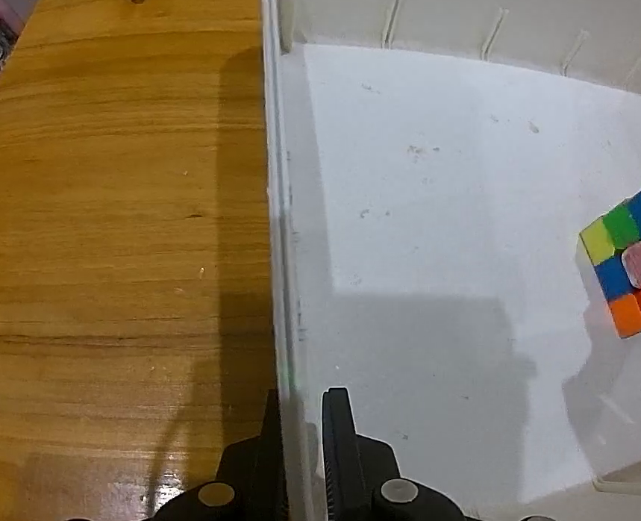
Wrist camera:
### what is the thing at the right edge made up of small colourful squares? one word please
cube

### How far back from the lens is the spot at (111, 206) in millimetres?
I'd estimate 171 millimetres.

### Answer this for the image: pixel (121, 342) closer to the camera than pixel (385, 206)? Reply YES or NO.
YES

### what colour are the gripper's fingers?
the gripper's fingers are black.

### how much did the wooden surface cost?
can't tell from the photo

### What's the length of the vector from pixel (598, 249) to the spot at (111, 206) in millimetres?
Looks like 212 millimetres.

